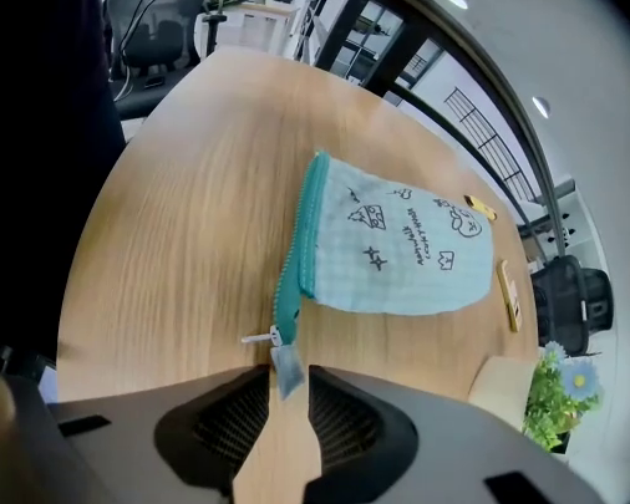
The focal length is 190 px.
pixel (320, 133) camera depth: 20.9 centimetres
camera range to pixel (425, 179): 27.5 centimetres
3D dist pixel (320, 133) to pixel (264, 147): 7.7 centimetres
distance camera to pixel (253, 148): 16.7 centimetres
